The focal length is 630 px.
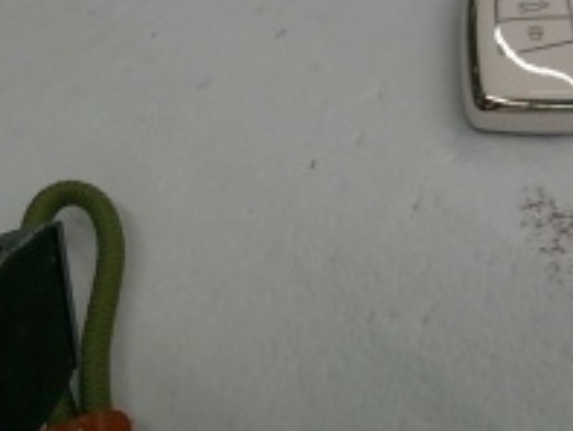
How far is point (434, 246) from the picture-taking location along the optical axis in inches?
6.52

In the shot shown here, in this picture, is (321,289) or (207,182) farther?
(207,182)

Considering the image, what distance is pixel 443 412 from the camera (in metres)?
0.143

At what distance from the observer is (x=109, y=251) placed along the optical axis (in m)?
0.165

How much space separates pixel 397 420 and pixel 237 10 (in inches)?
5.87

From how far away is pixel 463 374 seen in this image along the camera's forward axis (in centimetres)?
14.7

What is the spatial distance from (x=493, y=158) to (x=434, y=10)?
64mm

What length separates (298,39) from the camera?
21.2 centimetres

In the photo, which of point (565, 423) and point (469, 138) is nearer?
point (565, 423)

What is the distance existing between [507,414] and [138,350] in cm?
8.9

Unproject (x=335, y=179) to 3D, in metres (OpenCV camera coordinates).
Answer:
(0.014, -0.010, 0.180)

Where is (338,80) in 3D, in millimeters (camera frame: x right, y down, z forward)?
(17, -43, 200)

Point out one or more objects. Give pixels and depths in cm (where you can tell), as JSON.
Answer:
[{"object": "white car key fob", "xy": [533, 45], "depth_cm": 17.9}, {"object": "olive cord keychain", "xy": [97, 295]}]

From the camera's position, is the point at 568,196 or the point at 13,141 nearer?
the point at 568,196

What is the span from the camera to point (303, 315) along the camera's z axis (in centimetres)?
15.9

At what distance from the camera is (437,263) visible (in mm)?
163

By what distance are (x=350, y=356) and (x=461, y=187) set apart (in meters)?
0.058

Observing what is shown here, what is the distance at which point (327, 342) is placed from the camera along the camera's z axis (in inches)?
6.07
